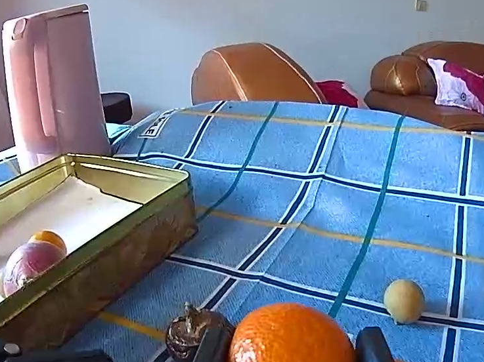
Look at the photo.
If the small yellow fruit at [404, 298] were knocked straight sideways toward the farther of the photo's left and right edges, which edge would it head for, left or right? Left
To shift the view from the pink kettle at [50, 61] toward the small yellow fruit at [404, 298], should the camera pan right or left? Right
In a top-to-bottom list of what's in the photo, would the small yellow fruit at [404, 298] be placed ahead of the pink kettle at [50, 61]? No
